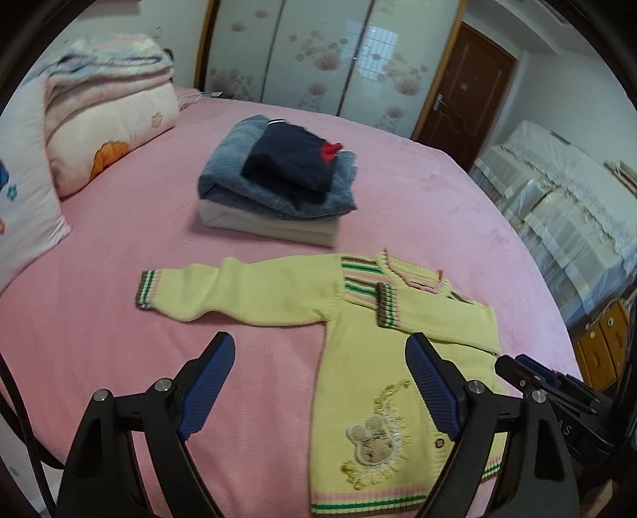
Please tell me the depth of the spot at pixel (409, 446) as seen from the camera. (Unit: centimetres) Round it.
22 cm
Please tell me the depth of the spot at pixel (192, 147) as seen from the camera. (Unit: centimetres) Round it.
62 cm
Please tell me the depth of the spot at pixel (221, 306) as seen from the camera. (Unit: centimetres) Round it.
28 cm
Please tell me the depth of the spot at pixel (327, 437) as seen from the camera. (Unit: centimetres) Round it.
22 cm
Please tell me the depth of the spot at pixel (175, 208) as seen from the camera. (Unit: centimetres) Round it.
41 cm
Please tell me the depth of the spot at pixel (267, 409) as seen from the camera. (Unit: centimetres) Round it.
23 cm
